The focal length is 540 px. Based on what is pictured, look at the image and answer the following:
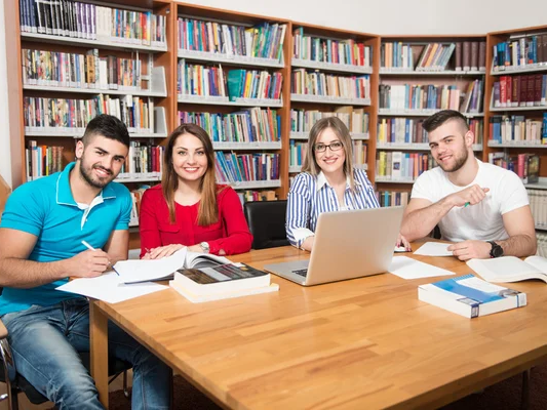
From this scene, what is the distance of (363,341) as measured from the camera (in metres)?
1.20

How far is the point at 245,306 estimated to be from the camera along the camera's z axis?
143cm

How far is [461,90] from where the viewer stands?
5117 mm

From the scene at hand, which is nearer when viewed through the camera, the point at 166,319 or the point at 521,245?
the point at 166,319

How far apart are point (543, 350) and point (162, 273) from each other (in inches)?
41.6

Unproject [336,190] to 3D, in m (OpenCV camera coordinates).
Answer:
(0.29, -0.07, 2.56)

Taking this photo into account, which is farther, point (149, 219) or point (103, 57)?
point (103, 57)

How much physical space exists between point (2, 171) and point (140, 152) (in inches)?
35.5

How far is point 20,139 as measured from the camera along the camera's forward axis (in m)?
3.37

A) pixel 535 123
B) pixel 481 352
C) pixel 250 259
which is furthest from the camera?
pixel 535 123

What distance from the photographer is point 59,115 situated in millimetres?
3563

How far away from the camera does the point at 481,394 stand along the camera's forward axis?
2.54 meters

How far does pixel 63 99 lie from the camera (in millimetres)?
3575

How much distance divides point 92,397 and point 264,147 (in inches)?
121

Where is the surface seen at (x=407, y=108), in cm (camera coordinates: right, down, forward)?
(125, -90, 504)

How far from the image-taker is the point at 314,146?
2.55 meters

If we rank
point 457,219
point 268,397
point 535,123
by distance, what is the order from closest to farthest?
point 268,397
point 457,219
point 535,123

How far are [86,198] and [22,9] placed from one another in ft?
6.47

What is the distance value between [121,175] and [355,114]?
7.25 feet

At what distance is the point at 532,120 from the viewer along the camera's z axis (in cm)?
458

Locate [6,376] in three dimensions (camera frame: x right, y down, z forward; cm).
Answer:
(-78, 50, 158)

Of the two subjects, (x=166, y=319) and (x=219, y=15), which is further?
(x=219, y=15)

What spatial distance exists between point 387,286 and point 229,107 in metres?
3.12
